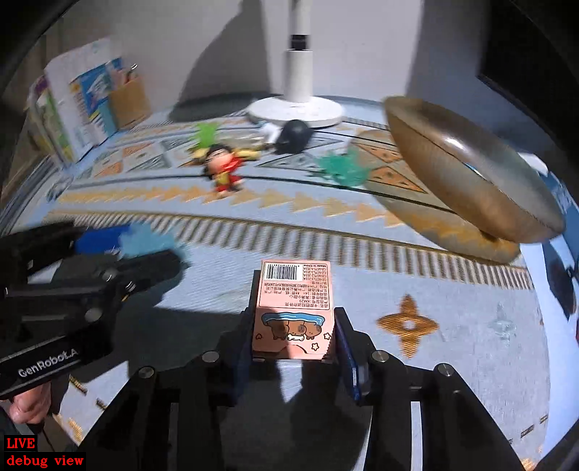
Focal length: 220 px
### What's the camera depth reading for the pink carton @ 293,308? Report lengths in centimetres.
10.9

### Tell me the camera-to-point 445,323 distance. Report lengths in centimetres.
12.0

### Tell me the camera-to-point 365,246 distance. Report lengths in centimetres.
15.7

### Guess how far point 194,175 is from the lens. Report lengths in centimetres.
21.2

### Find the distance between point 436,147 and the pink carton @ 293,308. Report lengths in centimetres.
14.6

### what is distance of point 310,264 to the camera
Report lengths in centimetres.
12.3

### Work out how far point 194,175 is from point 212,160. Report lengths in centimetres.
3.9

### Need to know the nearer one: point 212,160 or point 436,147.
point 436,147

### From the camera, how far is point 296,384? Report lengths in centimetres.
10.4

